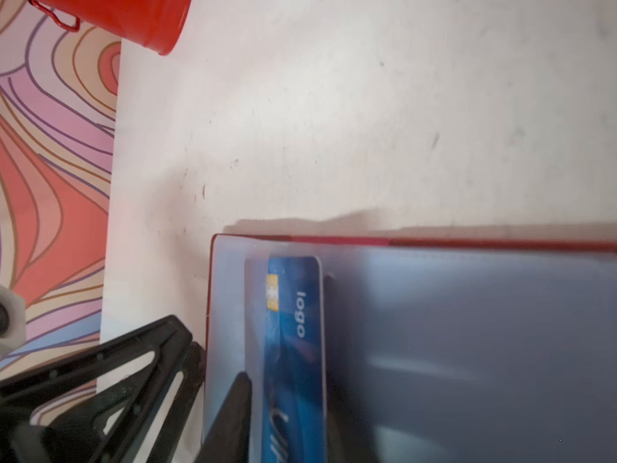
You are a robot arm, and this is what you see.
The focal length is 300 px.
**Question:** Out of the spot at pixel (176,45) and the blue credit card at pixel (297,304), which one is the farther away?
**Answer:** I'd go with the spot at pixel (176,45).

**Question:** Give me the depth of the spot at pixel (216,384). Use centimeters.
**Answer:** It's 14.1 cm away.

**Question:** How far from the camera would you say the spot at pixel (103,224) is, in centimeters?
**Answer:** The spot at pixel (103,224) sits about 44.0 cm away.

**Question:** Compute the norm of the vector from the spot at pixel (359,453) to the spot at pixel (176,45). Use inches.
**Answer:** Looks like 11.2 in.

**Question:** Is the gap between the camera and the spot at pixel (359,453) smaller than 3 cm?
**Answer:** No.

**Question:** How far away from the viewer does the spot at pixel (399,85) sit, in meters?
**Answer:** I'd estimate 0.090 m.

